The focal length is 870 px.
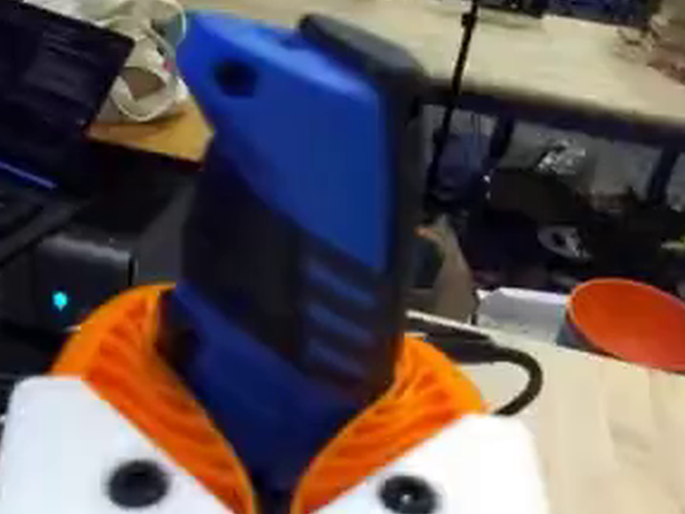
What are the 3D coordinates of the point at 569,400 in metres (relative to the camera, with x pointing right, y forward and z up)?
(0.206, 0.831, -0.132)

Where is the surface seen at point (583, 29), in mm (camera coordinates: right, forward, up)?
(734, 2770, 702)

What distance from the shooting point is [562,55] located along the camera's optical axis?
245.9 centimetres

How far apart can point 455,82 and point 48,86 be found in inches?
51.50

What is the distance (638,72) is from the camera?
2449 mm

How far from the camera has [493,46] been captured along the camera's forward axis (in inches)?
95.15

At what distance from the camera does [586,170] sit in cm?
275.8

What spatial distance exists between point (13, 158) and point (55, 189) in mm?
68

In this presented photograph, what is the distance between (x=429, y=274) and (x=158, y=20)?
0.77 m

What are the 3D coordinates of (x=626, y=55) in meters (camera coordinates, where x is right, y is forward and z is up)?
(0.803, 2.584, 0.576)

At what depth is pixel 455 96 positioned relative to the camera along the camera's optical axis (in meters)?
2.10

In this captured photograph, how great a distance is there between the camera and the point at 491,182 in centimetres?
268.8

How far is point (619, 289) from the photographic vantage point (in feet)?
3.43

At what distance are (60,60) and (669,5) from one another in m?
2.07

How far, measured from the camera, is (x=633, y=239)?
8.472 feet

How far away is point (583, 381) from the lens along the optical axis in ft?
2.83

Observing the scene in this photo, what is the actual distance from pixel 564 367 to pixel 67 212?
0.53 metres

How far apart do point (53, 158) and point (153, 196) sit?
2.218ft
